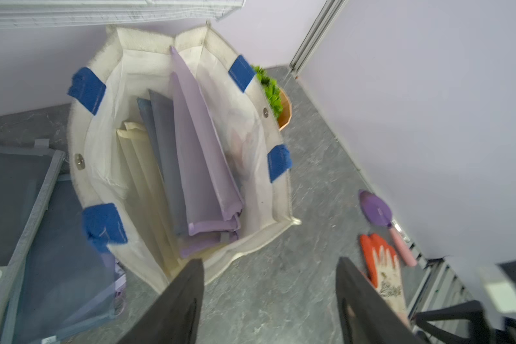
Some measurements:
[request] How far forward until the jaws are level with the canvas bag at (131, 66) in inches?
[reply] 9.9 inches.
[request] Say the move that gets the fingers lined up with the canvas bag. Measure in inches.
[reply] Left: 7.2 inches and up: 1.8 inches.
